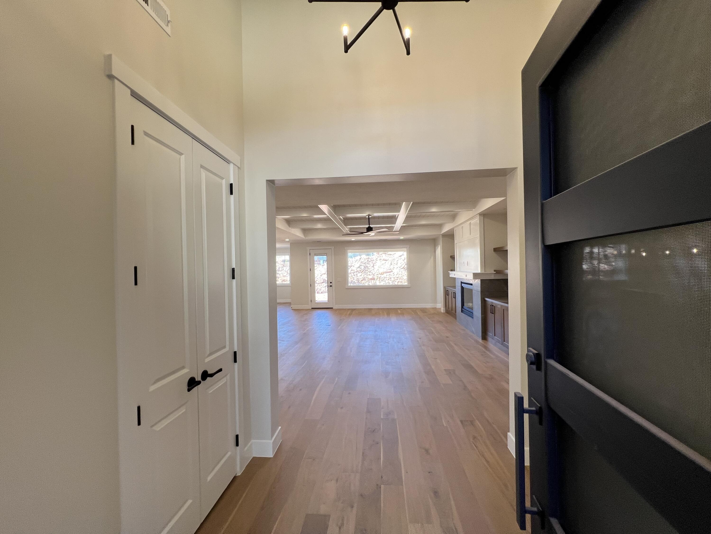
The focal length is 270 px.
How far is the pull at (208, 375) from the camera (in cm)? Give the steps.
Edge pixels: (200, 378), (222, 368)
Physical size ≈ 16.1 cm
Size in pixels = √((222 − 200)² + (378 − 368)²) = 24 px
Depth = focal length × physical size / size in pixels = 270 × 16.1 / 24 = 181.1 cm
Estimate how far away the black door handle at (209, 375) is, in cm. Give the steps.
Edge pixels: (200, 378), (222, 368)
Physical size ≈ 16.3 cm
Size in pixels = √((222 − 200)² + (378 − 368)²) = 24 px
Depth = focal length × physical size / size in pixels = 270 × 16.3 / 24 = 183.4 cm
